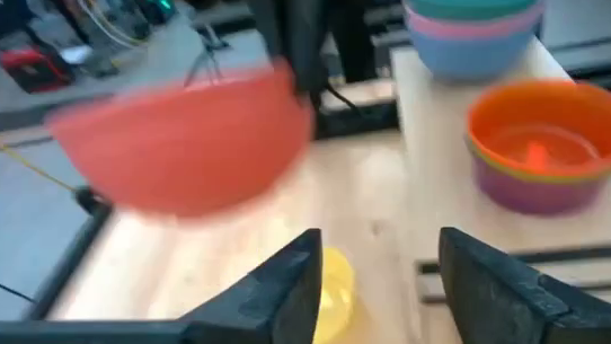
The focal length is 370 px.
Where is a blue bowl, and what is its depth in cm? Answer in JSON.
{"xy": [460, 58], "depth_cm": 38.8}
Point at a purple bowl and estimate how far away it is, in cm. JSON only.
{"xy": [532, 197], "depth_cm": 26.5}
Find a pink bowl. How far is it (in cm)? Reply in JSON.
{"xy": [497, 27], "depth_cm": 35.5}
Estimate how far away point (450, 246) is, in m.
0.10
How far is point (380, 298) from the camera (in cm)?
42.2
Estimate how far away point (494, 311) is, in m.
0.07
